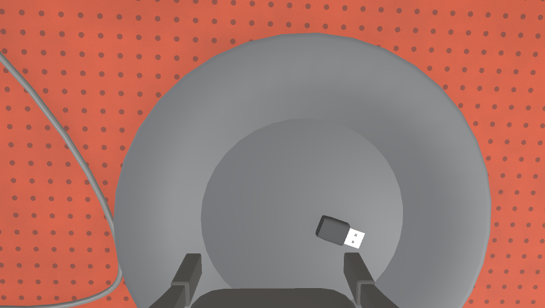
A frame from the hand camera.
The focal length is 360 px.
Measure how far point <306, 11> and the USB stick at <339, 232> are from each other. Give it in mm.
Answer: A straight line from point <306, 11> to the USB stick at <339, 232> would be 150 millimetres long.
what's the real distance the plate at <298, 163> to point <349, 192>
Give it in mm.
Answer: Point <349, 192> lies at a distance from the plate at <298, 163> of about 42 millimetres.
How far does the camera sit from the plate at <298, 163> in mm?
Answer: The picture puts the plate at <298, 163> at a depth of 248 millimetres.
